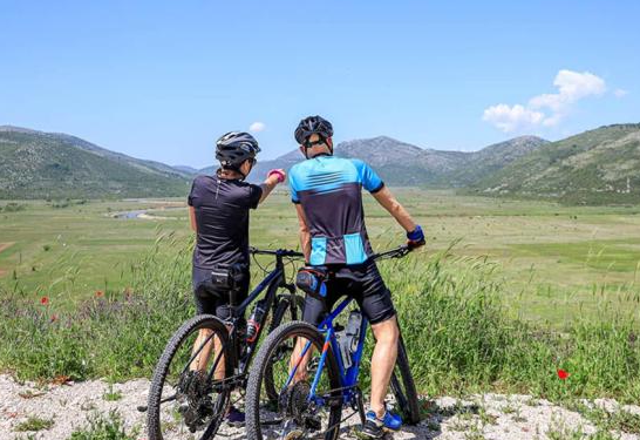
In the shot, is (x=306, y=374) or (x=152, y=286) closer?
(x=306, y=374)

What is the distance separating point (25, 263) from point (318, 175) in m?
57.6

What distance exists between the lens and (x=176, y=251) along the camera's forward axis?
9.70 meters

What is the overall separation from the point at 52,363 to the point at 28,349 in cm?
54

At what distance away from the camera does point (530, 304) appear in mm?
9665

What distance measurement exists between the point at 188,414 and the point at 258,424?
0.98 metres

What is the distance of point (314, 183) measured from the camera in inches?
193

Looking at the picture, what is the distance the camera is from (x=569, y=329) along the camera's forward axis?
7.84m

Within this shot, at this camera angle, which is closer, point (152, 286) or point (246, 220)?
point (246, 220)

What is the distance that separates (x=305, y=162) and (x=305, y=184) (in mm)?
193

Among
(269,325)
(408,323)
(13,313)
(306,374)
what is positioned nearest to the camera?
(306,374)

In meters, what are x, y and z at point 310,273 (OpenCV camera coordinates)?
(-0.08, 0.44, 4.83)

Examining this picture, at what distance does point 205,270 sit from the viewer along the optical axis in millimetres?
5486

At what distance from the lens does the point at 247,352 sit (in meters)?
5.48

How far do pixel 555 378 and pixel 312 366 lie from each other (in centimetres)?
348

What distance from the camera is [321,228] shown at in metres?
4.90

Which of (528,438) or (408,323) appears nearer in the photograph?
(528,438)

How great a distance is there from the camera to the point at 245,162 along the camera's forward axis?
5579mm

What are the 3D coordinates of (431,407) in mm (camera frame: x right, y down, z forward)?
(1174, 1958, 6211)

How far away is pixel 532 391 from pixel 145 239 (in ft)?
256

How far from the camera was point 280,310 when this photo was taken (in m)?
5.83

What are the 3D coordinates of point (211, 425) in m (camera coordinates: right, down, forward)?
(-0.91, 1.72, 5.12)

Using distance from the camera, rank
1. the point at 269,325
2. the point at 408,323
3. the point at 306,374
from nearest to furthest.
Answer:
the point at 306,374 < the point at 269,325 < the point at 408,323
